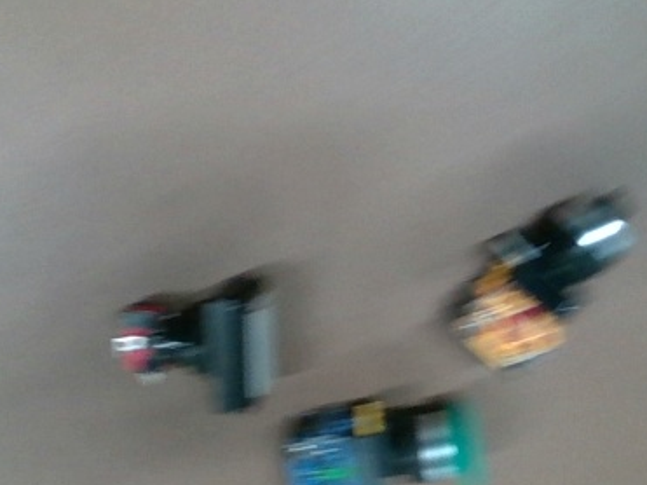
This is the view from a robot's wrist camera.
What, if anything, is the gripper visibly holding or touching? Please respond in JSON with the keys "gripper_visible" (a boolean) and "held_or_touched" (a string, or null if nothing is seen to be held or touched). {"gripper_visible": false, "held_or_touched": null}
Please give distance of the spot at <194, 342> from pixel <375, 409>. Answer in cm. No need to be exact. Answer in a sentence. The distance of the spot at <194, 342> from pixel <375, 409> is about 8 centimeters.
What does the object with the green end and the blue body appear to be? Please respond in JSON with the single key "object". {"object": "pushbutton switch"}
Quick check: how far is pixel <208, 34> from pixel <306, 470>, in cm? No need to be exact. Answer in a sentence. As the crow flies, pixel <208, 34> to pixel <306, 470> is 18 centimeters.
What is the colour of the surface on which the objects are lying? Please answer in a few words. Greyish beige
Depth of pixel <265, 173> from the viewer, in cm? No need to be exact. Answer in a sentence. Pixel <265, 173> lies at roughly 28 centimeters from the camera.
Please report the distance between the lens and the spot at <194, 342>. Answer in cm. No need to be exact. Answer in a sentence. From the viewpoint of this photo, the spot at <194, 342> is 27 centimeters away.
